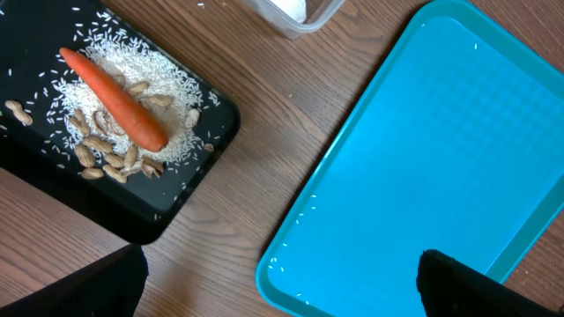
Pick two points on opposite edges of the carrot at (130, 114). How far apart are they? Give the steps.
Actual size ≈ 12.8 cm
Edges: (75, 52), (161, 149)
Size in pixels = √((161 - 75)² + (149 - 52)²) = 130 px
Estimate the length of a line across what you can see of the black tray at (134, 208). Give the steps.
Actual size ≈ 18.9 cm
Edges: (31, 183), (142, 35)
Size in pixels = √((142 - 31)² + (183 - 35)²) = 185 px
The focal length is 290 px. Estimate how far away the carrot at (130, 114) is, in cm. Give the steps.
Depth = focal length × actual size / size in pixels = 290 × 12.8 / 130 = 28.6 cm
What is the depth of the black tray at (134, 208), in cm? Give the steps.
Depth = focal length × actual size / size in pixels = 290 × 18.9 / 185 = 29.6 cm
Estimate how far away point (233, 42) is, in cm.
30.2
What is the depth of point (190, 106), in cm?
30.7
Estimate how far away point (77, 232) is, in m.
0.333
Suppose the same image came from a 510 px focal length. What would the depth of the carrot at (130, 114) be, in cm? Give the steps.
Depth = focal length × actual size / size in pixels = 510 × 12.8 / 130 = 50.2 cm
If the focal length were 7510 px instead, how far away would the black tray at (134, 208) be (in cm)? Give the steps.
Depth = focal length × actual size / size in pixels = 7510 × 18.9 / 185 = 767.2 cm
